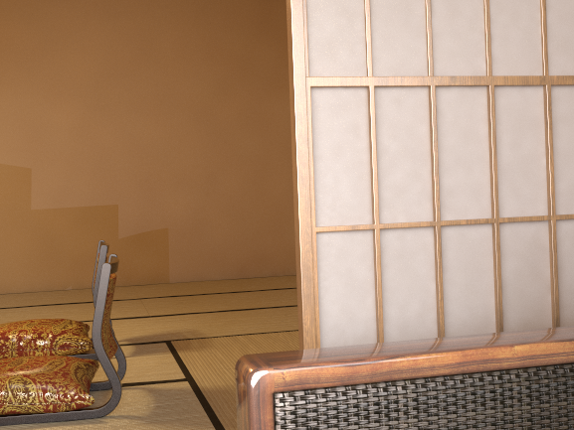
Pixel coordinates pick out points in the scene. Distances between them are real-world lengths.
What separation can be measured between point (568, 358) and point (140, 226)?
6357mm

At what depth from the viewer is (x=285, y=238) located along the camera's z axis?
7833mm

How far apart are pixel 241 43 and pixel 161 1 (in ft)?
2.51

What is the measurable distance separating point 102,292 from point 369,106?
1.66m

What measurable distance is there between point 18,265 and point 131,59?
6.42 feet

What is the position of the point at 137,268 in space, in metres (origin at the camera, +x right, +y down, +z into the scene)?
(-1.26, 0.45, 7.55)

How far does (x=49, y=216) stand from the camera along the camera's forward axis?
7372mm

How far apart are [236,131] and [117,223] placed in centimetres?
129

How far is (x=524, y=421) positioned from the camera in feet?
4.60

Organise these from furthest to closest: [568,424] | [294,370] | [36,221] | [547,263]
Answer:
1. [36,221]
2. [547,263]
3. [568,424]
4. [294,370]

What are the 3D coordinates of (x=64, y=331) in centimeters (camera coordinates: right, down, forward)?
(-106, 55, 425)

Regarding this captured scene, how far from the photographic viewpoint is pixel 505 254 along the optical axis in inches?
108

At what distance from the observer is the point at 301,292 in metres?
1.74

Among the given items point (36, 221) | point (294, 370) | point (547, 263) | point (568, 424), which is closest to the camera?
point (294, 370)

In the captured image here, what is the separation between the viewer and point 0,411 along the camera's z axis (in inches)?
122

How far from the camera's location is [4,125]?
23.9 ft

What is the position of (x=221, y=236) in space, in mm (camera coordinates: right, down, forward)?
(-569, 188, 7704)

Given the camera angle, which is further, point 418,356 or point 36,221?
point 36,221

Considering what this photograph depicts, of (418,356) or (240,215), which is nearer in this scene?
(418,356)

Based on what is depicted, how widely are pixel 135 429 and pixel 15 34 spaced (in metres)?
5.12

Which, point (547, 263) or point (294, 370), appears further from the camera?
point (547, 263)

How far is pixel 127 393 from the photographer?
3520 mm

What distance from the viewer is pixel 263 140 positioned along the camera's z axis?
777 cm
